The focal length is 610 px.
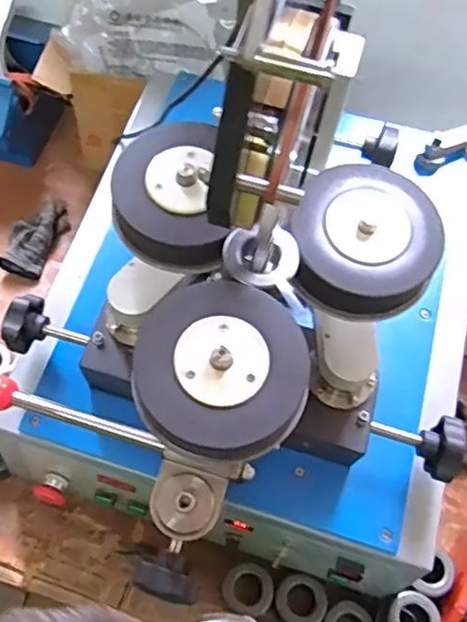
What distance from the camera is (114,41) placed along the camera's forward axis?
0.93m

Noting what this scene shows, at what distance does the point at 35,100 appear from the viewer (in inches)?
39.47

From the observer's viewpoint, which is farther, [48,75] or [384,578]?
[48,75]

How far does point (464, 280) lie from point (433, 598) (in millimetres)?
379

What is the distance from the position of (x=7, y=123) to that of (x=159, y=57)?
26.2cm

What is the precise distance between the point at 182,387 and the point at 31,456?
358 millimetres

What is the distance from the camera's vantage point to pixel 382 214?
525mm

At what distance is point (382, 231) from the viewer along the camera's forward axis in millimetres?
518

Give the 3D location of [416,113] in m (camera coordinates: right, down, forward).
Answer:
(0.298, -0.323, 1.000)

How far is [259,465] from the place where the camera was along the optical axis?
675 millimetres

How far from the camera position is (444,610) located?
716mm

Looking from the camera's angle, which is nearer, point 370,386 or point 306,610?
point 370,386

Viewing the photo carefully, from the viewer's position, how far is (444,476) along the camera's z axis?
0.60 metres

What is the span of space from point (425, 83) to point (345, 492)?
2.171 ft

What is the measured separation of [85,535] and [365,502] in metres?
0.36

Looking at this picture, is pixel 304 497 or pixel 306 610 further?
pixel 306 610

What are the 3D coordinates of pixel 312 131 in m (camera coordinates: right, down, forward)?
(0.087, -0.197, 0.670)

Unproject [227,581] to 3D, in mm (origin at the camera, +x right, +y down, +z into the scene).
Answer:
(-7, 322, 726)

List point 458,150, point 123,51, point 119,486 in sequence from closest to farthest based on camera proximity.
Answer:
point 119,486
point 458,150
point 123,51

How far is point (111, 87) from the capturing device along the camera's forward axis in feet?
3.04

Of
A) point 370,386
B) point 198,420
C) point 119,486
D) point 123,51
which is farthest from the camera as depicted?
point 123,51

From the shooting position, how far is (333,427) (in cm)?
61.0

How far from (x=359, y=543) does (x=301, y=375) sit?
0.28m
